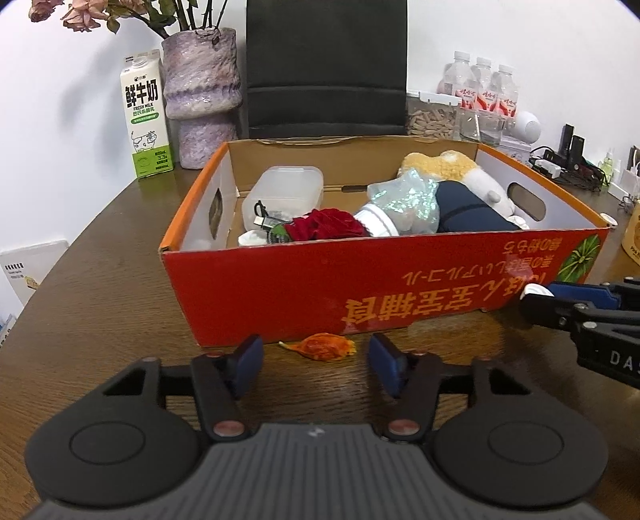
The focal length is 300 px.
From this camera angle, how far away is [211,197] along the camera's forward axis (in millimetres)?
222

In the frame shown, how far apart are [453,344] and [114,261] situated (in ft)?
1.00

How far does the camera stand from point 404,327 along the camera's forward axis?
182 mm

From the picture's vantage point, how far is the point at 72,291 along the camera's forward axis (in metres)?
0.21

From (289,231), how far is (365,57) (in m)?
0.37

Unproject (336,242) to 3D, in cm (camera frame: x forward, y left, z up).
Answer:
(13.0, -0.8, 1.1)

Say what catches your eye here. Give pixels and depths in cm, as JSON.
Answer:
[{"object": "dark brown wooden table", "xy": [100, 280], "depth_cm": 22.6}]

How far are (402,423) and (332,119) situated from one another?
0.47 m

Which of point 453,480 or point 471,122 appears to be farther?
point 471,122

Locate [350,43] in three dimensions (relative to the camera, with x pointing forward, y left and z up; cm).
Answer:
(36.7, -5.1, 34.9)

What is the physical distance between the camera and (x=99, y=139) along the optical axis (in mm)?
489

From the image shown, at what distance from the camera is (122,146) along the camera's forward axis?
51.1 centimetres

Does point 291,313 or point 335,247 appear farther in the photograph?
point 291,313

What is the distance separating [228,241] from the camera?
0.874 feet

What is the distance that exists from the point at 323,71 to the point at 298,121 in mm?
93

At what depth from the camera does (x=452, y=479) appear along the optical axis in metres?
0.04

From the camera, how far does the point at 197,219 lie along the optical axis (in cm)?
17.9

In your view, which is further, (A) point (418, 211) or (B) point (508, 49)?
(B) point (508, 49)
